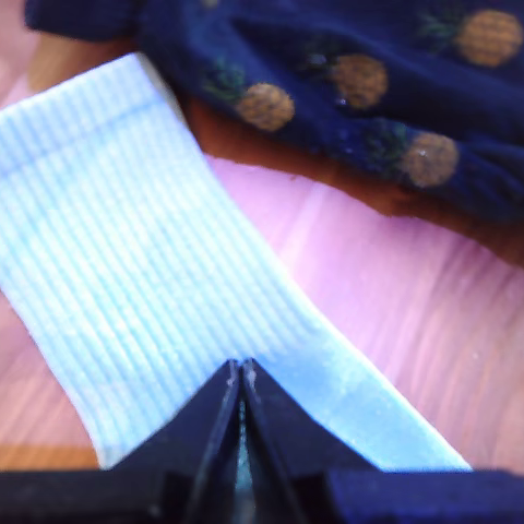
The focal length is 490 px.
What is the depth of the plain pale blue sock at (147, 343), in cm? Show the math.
True size ≈ 6.6 cm
Opposite edges: (73, 403), (268, 247)
Apparent size = sqrt((268 - 73)^2 + (403 - 247)^2) = 250 px
Depth = focal length * true size / apparent size = 490 * 6.6 / 250 = 12.9 cm
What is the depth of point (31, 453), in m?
0.12
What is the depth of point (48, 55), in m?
0.15
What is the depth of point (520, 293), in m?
0.15
